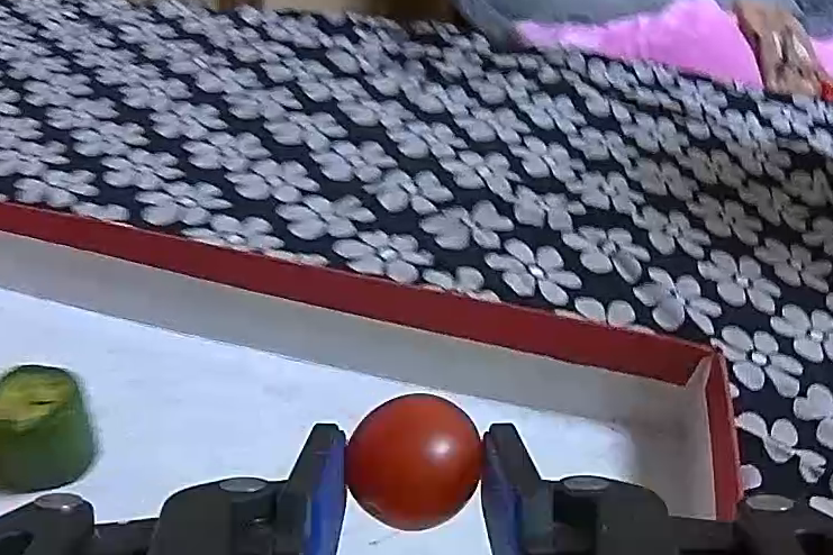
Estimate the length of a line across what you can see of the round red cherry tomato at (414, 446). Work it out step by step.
Real size ≈ 2.3 cm
Opposite edges: (414, 393), (414, 530)
Size in pixels = 530 - 393 = 137 px
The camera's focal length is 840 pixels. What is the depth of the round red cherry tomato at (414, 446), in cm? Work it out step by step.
Depth = focal length * real size / size in pixels = 840 * 2.3 / 137 = 14.1 cm
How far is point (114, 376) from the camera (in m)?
0.25
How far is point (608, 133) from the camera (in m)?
0.46
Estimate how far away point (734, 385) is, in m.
0.28
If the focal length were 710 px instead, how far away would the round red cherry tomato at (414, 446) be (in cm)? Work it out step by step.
Depth = focal length * real size / size in pixels = 710 * 2.3 / 137 = 11.9 cm
